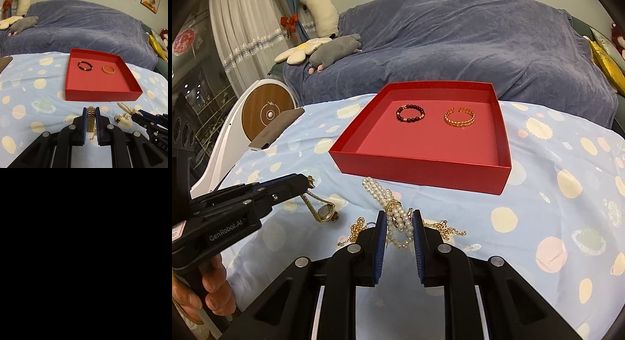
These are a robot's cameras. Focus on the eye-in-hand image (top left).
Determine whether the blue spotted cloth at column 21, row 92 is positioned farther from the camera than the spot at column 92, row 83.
no
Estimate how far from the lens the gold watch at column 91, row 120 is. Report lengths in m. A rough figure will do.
approximately 0.12 m
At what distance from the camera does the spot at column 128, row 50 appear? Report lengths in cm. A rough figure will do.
approximately 82 cm
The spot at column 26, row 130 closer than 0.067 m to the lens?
no
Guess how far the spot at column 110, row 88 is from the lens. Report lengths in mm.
approximately 292 mm
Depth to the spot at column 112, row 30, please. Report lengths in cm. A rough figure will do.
approximately 100 cm
